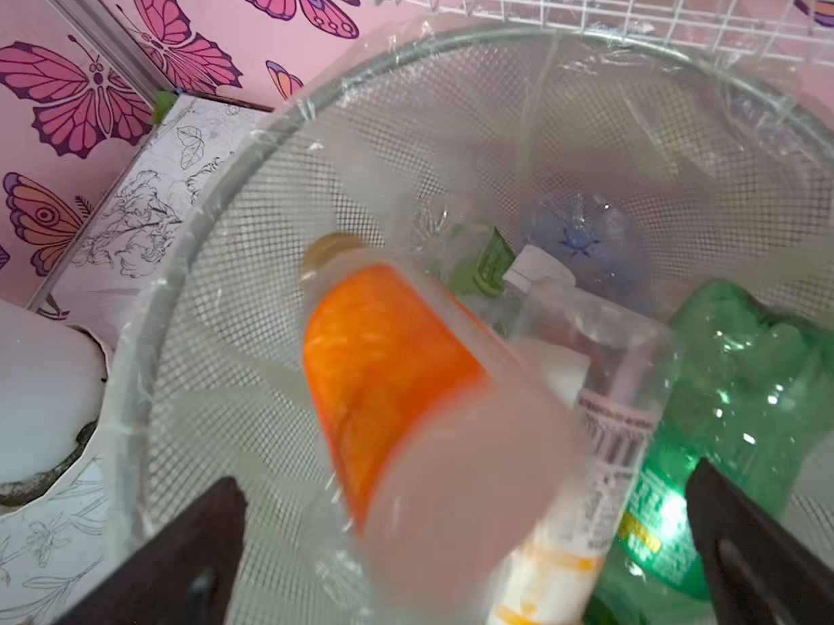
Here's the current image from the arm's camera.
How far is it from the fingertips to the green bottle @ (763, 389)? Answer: 0.12 m
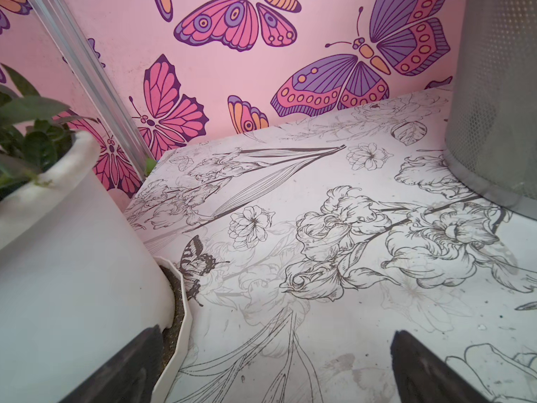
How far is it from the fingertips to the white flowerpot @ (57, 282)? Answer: 0.11 m
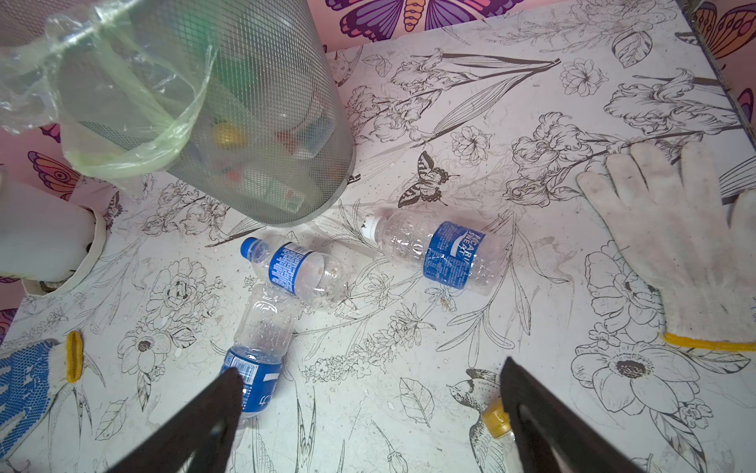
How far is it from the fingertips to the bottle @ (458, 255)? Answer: 0.20 m
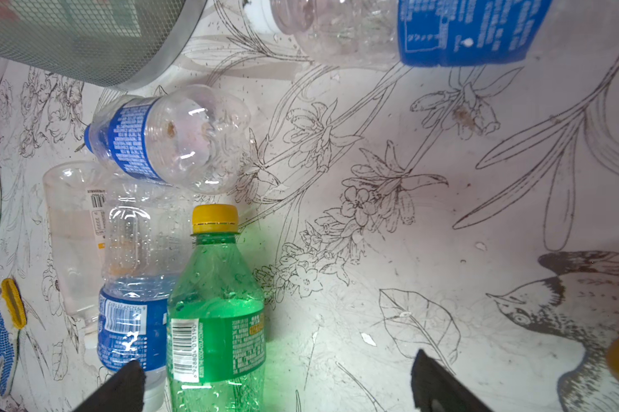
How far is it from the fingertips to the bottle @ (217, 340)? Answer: 0.07 m
